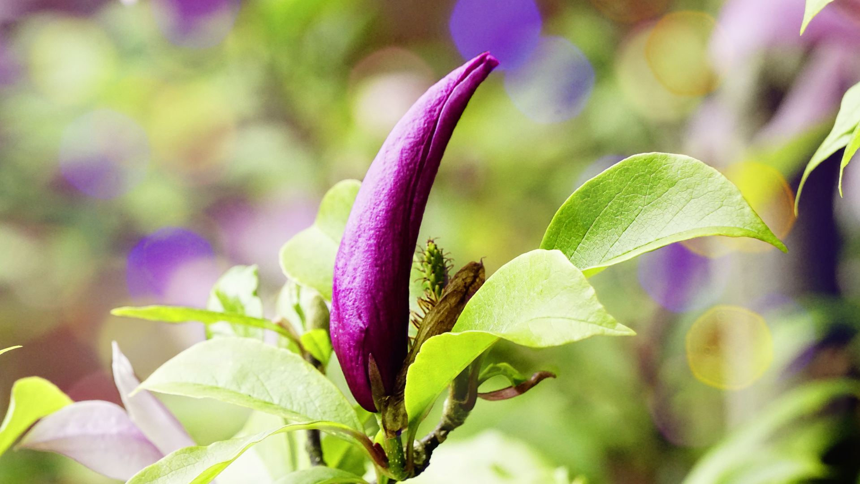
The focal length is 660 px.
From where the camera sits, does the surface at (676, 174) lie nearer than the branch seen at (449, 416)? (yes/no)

yes

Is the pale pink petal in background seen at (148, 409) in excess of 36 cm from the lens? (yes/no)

no

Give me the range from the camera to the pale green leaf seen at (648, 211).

around 13.1 cm

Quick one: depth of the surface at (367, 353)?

around 14.0 cm

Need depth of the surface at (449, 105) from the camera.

around 13.6 cm

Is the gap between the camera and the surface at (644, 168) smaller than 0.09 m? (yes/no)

no

